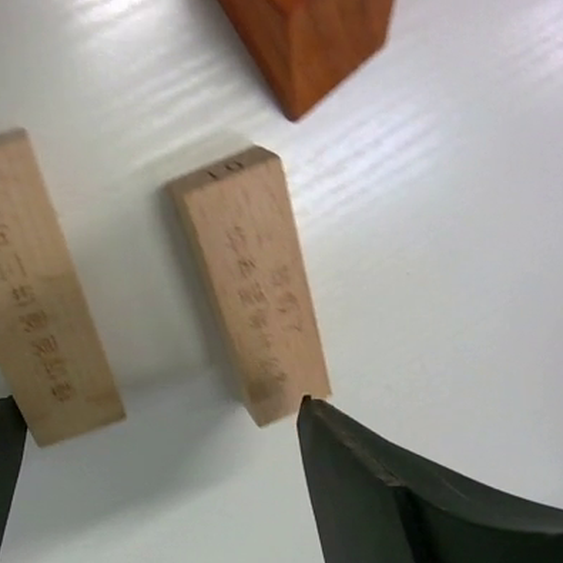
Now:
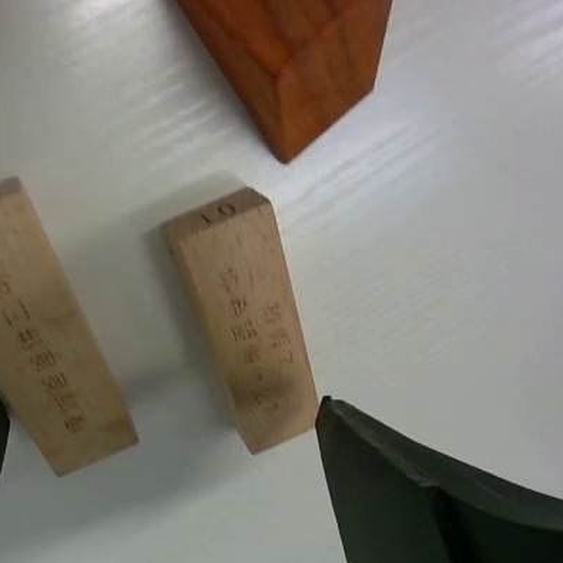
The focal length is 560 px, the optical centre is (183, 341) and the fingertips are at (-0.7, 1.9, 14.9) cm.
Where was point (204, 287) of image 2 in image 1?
[210, 245]
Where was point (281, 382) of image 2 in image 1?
[289, 351]
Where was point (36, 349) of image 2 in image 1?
[28, 308]
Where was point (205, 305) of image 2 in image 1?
[211, 265]
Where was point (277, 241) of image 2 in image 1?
[286, 201]
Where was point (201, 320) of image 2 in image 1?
[205, 280]
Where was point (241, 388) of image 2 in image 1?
[247, 356]
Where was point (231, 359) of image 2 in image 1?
[237, 325]
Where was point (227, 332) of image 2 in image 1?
[233, 295]
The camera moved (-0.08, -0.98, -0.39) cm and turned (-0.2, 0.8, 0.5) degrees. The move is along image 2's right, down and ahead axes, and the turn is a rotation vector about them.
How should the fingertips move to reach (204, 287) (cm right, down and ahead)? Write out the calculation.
Same point in image 1: (210, 245)
Lens distortion: small
With the camera's turn undone = (210, 245) rotated by (0.2, -0.8, -0.5) degrees = (201, 243)
Disparity in y = 243 - 287 = -44 px
Pixels from centre = 243 - 341 = -98 px
Depth = (focal length · move down - pixels from centre · move ahead) / disparity = (560 · (-0.98) - (-98) · (-0.39)) / (-44) = (-548.8 - 38.22) / (-44) = -587.02 / (-44) = 13.3 cm
Right of the camera = (x - centre x) · depth / focal length = (204 - 183) · 13.3 / 560 = 0.5 cm
Down from the camera = (y - centre y) · depth / focal length = (287 - 341) · 13.3 / 560 = -1.3 cm
From the fingertips = (right, down, depth) - fingertips = (0.5, -1.3, 13.3) - (-0.7, 1.9, 14.9) = (1.2, -3.2, -1.6) cm
Is that point where the fingertips would close? no
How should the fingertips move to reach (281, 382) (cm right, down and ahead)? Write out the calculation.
Same point in image 1: (289, 351)
Lens distortion: small
With the camera's turn undone = (289, 351) rotated by (0.2, -0.8, -0.5) degrees = (281, 348)
Disparity in y = 348 - 382 = -34 px
Pixels from centre = 348 - 341 = 7 px
Depth = (focal length · move down - pixels from centre · move ahead) / disparity = (560 · (-0.98) - 7 · (-0.39)) / (-34) = (-548.8 - (-2.73)) / (-34) = -546.07 / (-34) = 16.1 cm
Right of the camera = (x - centre x) · depth / focal length = (281 - 183) · 16.1 / 560 = 2.8 cm
Down from the camera = (y - centre y) · depth / focal length = (382 - 341) · 16.1 / 560 = 1.2 cm
From the fingertips = (right, down, depth) - fingertips = (2.8, 1.2, 16.1) - (-0.7, 1.9, 14.9) = (3.5, -0.7, 1.2) cm
Is that point where the fingertips would close? maybe
